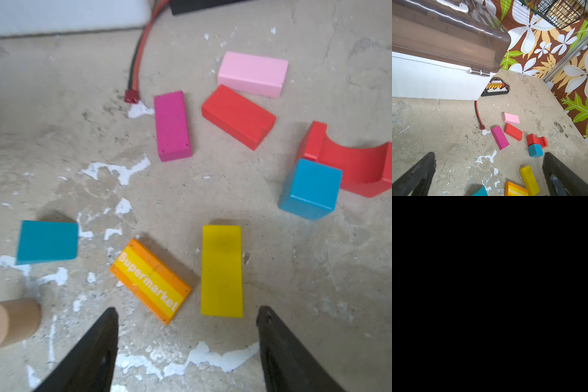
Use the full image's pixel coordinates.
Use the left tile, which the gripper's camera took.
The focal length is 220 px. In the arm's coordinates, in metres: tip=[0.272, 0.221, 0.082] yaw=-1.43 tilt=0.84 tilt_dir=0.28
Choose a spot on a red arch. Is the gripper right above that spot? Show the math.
Red arch: pixel (355, 166)
Where the gripper would land: (197, 307)
Offset right in the image ≈ 0.122 m
Offset up in the image ≈ 0.092 m
Image right, in the arm's axes = (cos(yaw), sin(yaw)) = (cos(-1.43), sin(-1.43)) = (0.140, -0.990)
Image up, in the arm's axes = (-sin(yaw), cos(yaw)) = (0.990, 0.140)
Move = offset right × image right + offset up × image up = 0.122 × (0.140, -0.990) + 0.092 × (0.990, 0.140) = (0.108, -0.108) m
Target = tip + move = (0.272, 0.221) + (0.108, -0.108) = (0.380, 0.113) m
Distance to move = √(0.108² + (-0.108)²) = 0.153 m
Lined up (within 0.02 m)? 0.153 ≥ 0.02, so no
